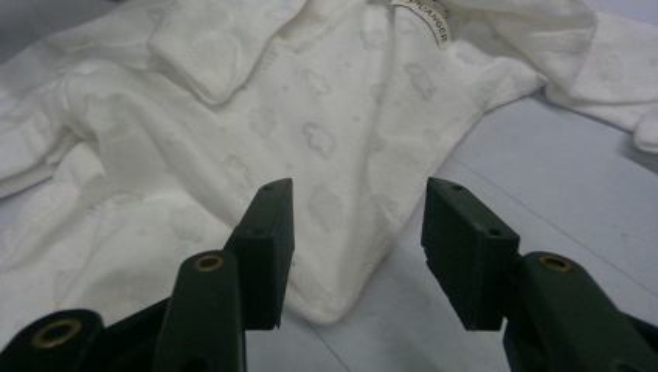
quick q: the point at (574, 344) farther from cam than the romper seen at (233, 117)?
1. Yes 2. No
2
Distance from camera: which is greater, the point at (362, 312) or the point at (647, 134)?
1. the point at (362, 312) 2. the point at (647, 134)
2
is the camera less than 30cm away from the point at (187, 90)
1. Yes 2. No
1
